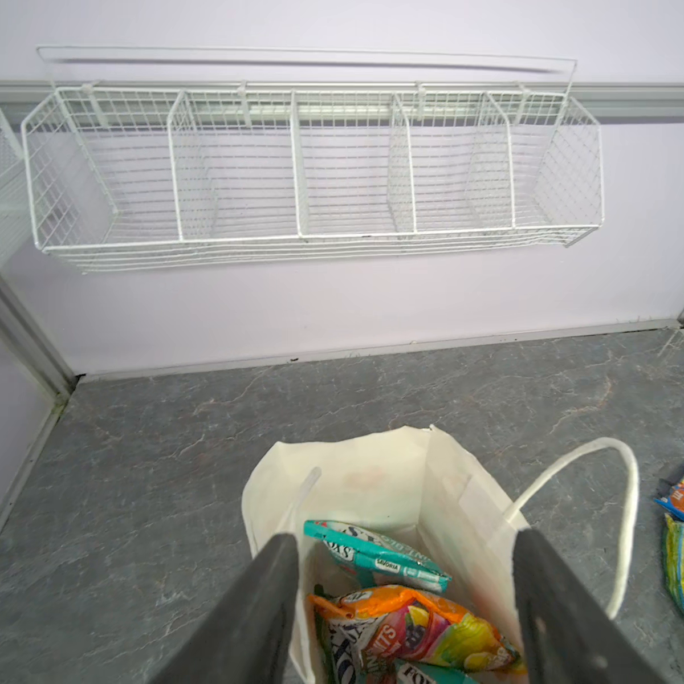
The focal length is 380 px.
gripper close to the orange packet at (412,627): should it move right or left to line up?

Right

Judging by the picture, is the gripper right of the teal packet at (371,553) or left of it?

Right

For the gripper to reach the orange packet at (412,627), is the correct image-space direction down or up?

Down

